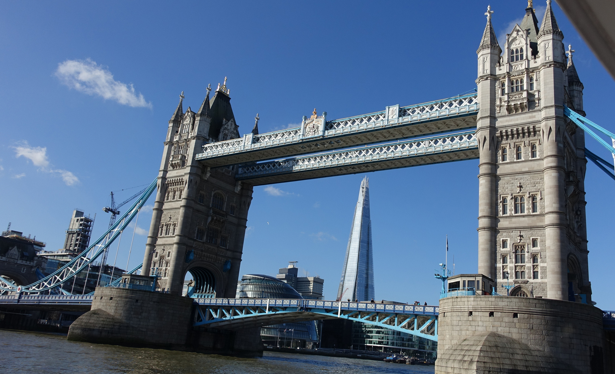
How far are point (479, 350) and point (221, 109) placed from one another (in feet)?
158

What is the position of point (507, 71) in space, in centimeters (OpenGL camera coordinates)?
(1614, 930, -4122)

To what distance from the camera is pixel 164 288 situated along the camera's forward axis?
190 feet

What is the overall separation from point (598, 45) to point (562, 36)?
43042mm

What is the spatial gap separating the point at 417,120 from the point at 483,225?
40.7 ft

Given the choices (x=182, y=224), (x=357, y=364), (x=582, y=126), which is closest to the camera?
(x=582, y=126)

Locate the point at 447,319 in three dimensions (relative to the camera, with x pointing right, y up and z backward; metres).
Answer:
(9.29, -8.80, -34.00)

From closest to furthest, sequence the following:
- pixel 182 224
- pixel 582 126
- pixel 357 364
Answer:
pixel 582 126 < pixel 182 224 < pixel 357 364

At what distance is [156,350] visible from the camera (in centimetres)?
4903

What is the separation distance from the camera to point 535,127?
39.0 meters

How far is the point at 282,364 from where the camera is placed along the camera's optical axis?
53.7m

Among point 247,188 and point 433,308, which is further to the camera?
point 247,188

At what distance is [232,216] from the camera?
2586 inches

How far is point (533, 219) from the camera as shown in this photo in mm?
37531

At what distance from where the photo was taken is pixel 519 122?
39844mm

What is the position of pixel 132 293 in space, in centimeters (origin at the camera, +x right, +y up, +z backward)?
(-1796, -1095, -5259)

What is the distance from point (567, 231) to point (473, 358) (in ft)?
48.3

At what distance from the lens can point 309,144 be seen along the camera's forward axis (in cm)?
5434

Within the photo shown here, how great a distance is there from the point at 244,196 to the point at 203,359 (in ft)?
83.8

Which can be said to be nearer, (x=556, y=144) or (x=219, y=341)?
(x=556, y=144)

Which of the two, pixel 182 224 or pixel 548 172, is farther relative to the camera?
pixel 182 224

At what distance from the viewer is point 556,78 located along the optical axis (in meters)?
38.9

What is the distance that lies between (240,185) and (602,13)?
2552 inches
